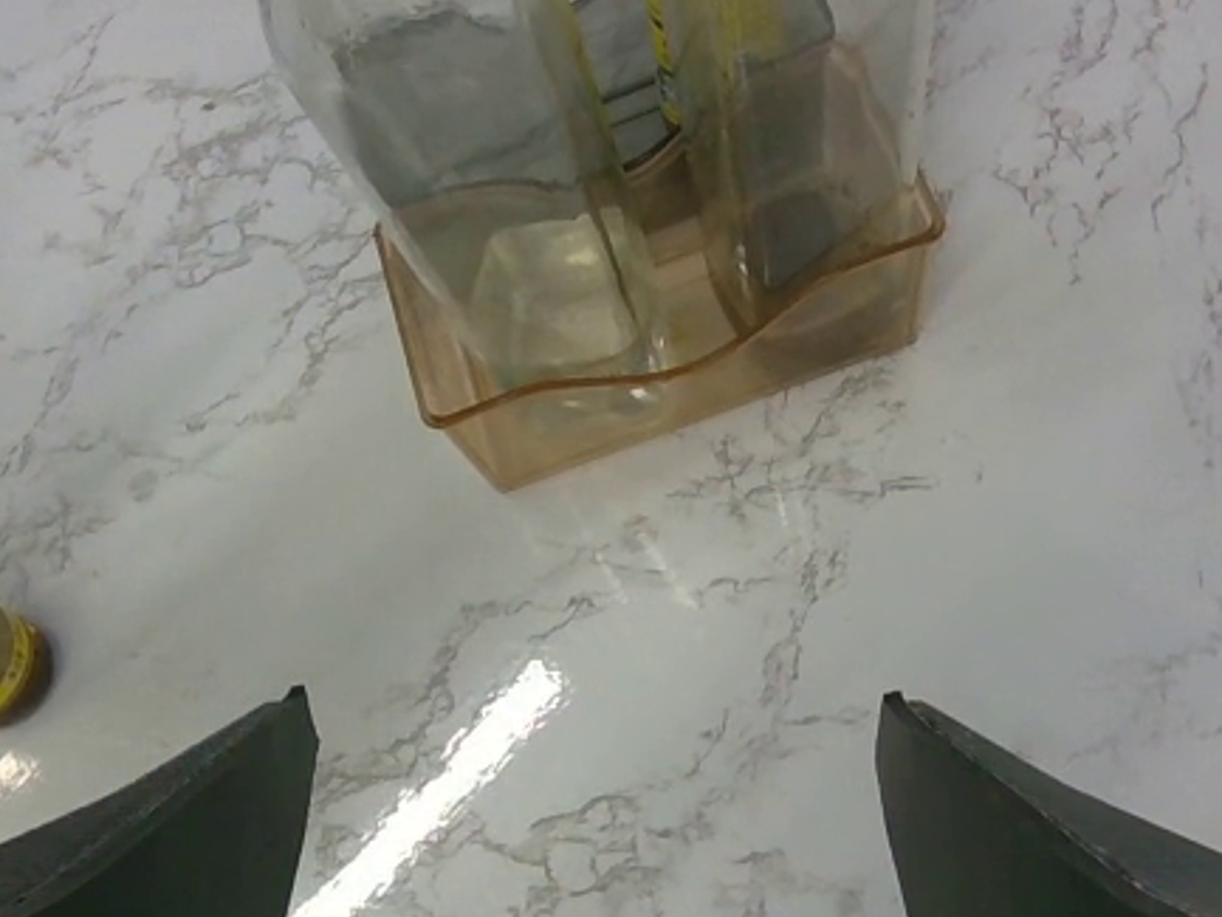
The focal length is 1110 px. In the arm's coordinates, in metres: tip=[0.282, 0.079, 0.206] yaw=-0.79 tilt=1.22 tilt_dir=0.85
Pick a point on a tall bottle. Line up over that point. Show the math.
Tall bottle: pixel (419, 18)
Spot straight below the gripper: (722, 875)
Error right in the image ≈ -0.040 m
Error up in the image ≈ 0.158 m
Image right, in the arm's axes = (cos(yaw), sin(yaw)) = (cos(-0.79), sin(-0.79)) = (0.704, -0.710)
Image up, in the arm's axes = (-sin(yaw), cos(yaw)) = (0.710, 0.704)
Move = error right × image right + error up × image up = -0.040 × (0.704, -0.710) + 0.158 × (0.710, 0.704) = (0.084, 0.140) m
Goal = tip + move = (0.282, 0.079) + (0.084, 0.140) = (0.366, 0.219) m
Distance to move = √(0.084² + 0.140²) = 0.163 m
Lined up before moving (within 0.02 m)? 0.163 ≥ 0.02, so no
